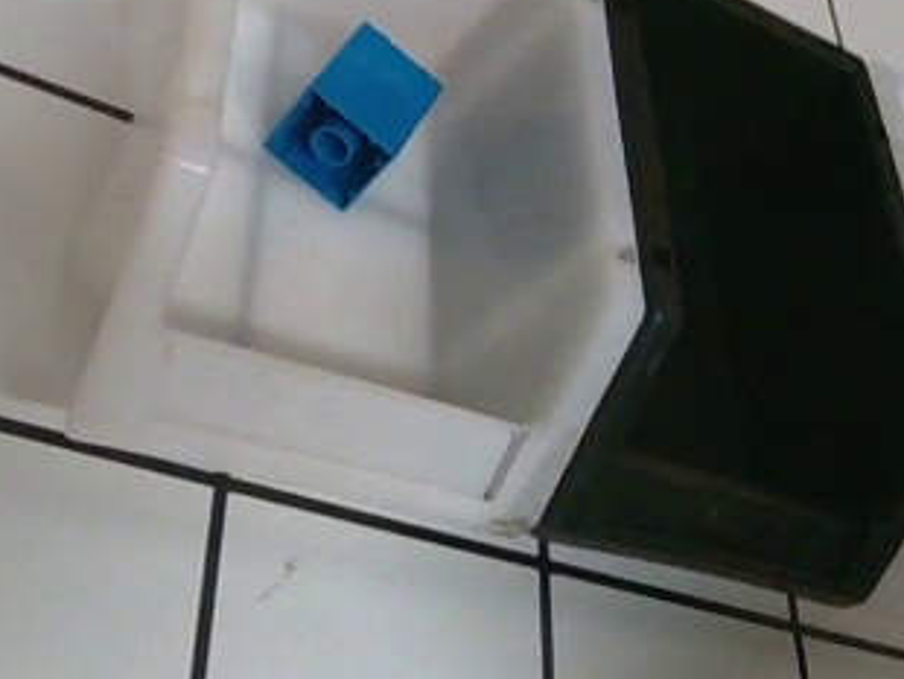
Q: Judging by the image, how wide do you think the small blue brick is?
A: 0.032 m
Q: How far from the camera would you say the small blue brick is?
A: 0.326 m
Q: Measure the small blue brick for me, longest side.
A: 0.049 m
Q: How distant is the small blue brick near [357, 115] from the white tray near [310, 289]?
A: 0.051 m
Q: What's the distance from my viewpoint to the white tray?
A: 0.329 m
